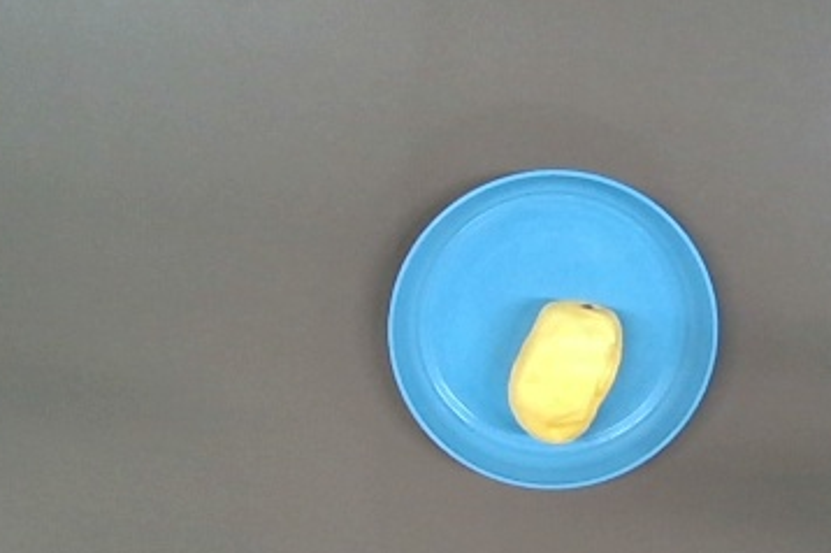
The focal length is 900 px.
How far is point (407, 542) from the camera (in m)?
0.60
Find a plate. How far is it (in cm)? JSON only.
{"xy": [451, 289], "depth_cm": 54.8}
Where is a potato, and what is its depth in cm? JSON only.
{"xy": [562, 370], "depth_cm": 51.8}
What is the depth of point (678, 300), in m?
0.55
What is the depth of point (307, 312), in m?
0.56
